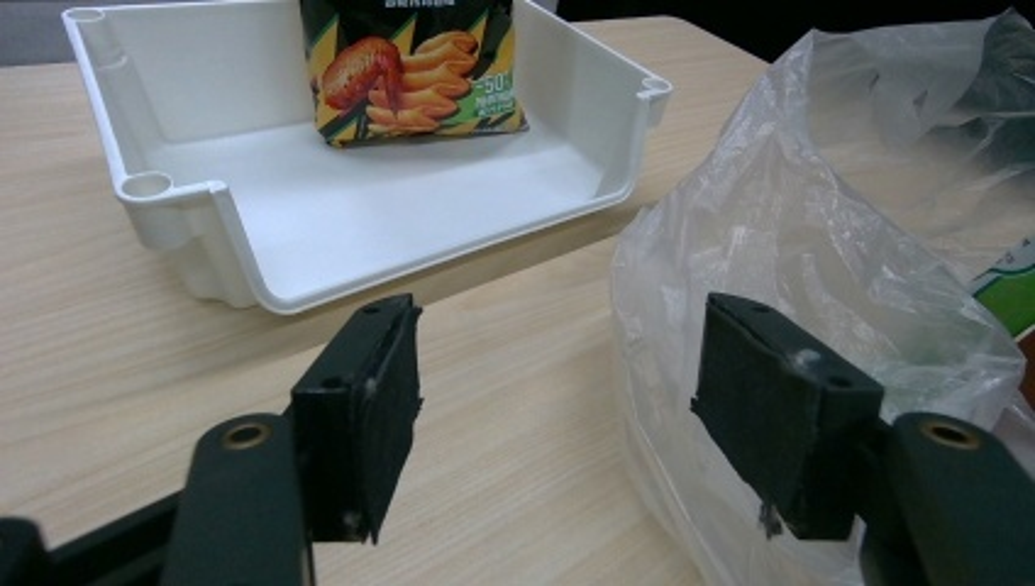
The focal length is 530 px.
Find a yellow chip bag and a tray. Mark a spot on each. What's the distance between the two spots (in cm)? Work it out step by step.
Yellow chip bag: at (408, 57), depth ≈ 32.7 cm
Tray: at (289, 220), depth ≈ 31.1 cm
Gap across the image ≈ 12.3 cm
Depth gap = 32.7 - 31.1 = 1.6 cm
Distance = √(gap across the image² + depth gap²) = √(12.3² + 1.6²) = 12.4 cm
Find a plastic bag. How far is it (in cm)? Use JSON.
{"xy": [853, 201], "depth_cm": 16.1}
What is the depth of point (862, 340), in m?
0.156
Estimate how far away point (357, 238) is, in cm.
30.8
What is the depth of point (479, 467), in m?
0.221
